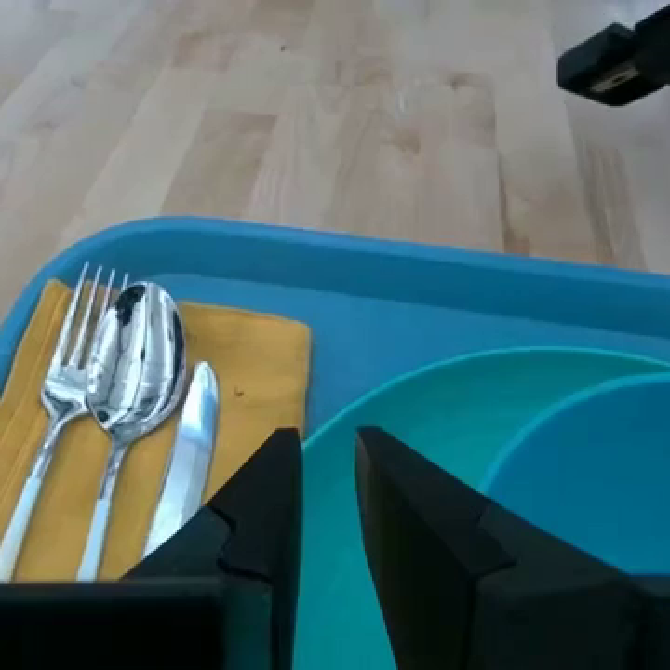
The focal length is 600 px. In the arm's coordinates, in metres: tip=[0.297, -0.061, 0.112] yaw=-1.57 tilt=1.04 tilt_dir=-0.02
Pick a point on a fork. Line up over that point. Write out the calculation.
Fork: at (64, 389)
Spot straight below the gripper: (282, 628)
Error right in the picture ~ -0.088 m
Error up in the picture ~ 0.086 m
Picture right, in the arm's axes = (cos(yaw), sin(yaw)) = (cos(-1.57), sin(-1.57)) = (0.001, -1.000)
Picture up, in the arm's axes = (-sin(yaw), cos(yaw)) = (1.000, 0.001)
Move = error right * picture right + error up * picture up = -0.088 * (0.001, -1.000) + 0.086 * (1.000, 0.001) = (0.086, 0.088) m
Target = tip + move = (0.297, -0.061) + (0.086, 0.088) = (0.383, 0.027) m
Distance to move = sqrt(0.086**2 + 0.088**2) = 0.123 m
Lined up already (within 0.02 m)? 0.123 >= 0.02, so no
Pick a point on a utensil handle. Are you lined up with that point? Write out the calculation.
Utensil handle: at (93, 551)
Spot straight below the gripper: (282, 628)
Error right in the picture ~ -0.065 m
Error up in the picture ~ 0.021 m
Picture right, in the arm's axes = (cos(yaw), sin(yaw)) = (cos(-1.57), sin(-1.57)) = (0.001, -1.000)
Picture up, in the arm's axes = (-sin(yaw), cos(yaw)) = (1.000, 0.001)
Move = error right * picture right + error up * picture up = -0.065 * (0.001, -1.000) + 0.021 * (1.000, 0.001) = (0.021, 0.065) m
Target = tip + move = (0.297, -0.061) + (0.021, 0.065) = (0.318, 0.004) m
Distance to move = sqrt(0.021**2 + 0.065**2) = 0.068 m
Lined up (within 0.02 m)? 0.068 >= 0.02, so no
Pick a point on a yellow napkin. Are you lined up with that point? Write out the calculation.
Yellow napkin: at (254, 345)
Spot straight below the gripper: (282, 628)
Error right in the picture ~ -0.011 m
Error up in the picture ~ 0.110 m
Picture right, in the arm's axes = (cos(yaw), sin(yaw)) = (cos(-1.57), sin(-1.57)) = (0.001, -1.000)
Picture up, in the arm's axes = (-sin(yaw), cos(yaw)) = (1.000, 0.001)
Move = error right * picture right + error up * picture up = -0.011 * (0.001, -1.000) + 0.110 * (1.000, 0.001) = (0.110, 0.011) m
Target = tip + move = (0.297, -0.061) + (0.110, 0.011) = (0.407, -0.050) m
Distance to move = sqrt(0.110**2 + 0.011**2) = 0.111 m
Lined up (within 0.02 m)? 0.111 >= 0.02, so no
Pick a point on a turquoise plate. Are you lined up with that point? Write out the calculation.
Turquoise plate: at (456, 408)
Spot straight below the gripper: (282, 628)
Error right in the picture ~ 0.070 m
Error up in the picture ~ 0.077 m
Picture right, in the arm's axes = (cos(yaw), sin(yaw)) = (cos(-1.57), sin(-1.57)) = (0.001, -1.000)
Picture up, in the arm's axes = (-sin(yaw), cos(yaw)) = (1.000, 0.001)
Move = error right * picture right + error up * picture up = 0.070 * (0.001, -1.000) + 0.077 * (1.000, 0.001) = (0.077, -0.070) m
Target = tip + move = (0.297, -0.061) + (0.077, -0.070) = (0.374, -0.131) m
Distance to move = sqrt(0.077**2 + (-0.070)**2) = 0.104 m
Lined up (within 0.02 m)? 0.104 >= 0.02, so no
